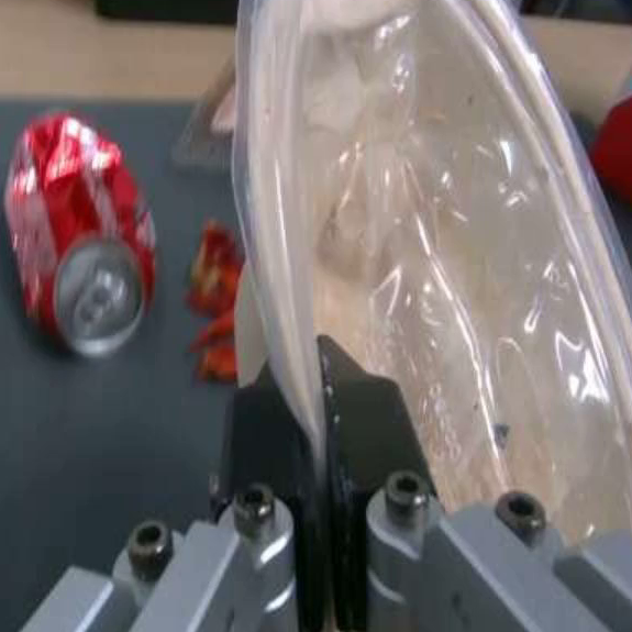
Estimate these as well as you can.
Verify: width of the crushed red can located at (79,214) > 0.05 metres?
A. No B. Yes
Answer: B. Yes
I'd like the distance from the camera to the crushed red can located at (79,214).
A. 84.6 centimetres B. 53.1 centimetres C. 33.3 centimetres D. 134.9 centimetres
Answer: C. 33.3 centimetres
